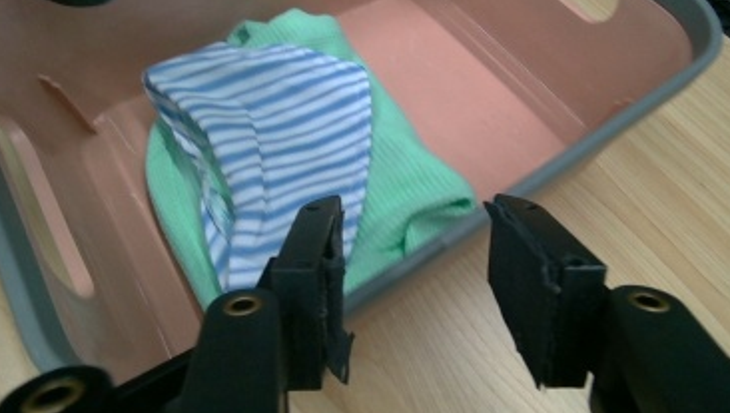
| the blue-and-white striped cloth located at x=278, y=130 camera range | 21.8 centimeters. |
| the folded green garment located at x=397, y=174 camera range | 20.2 centimeters. |
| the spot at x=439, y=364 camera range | 19.3 centimeters. |
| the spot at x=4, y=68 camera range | 18.8 centimeters. |
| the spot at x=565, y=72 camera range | 24.9 centimeters. |
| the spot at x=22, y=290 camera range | 11.2 centimeters. |
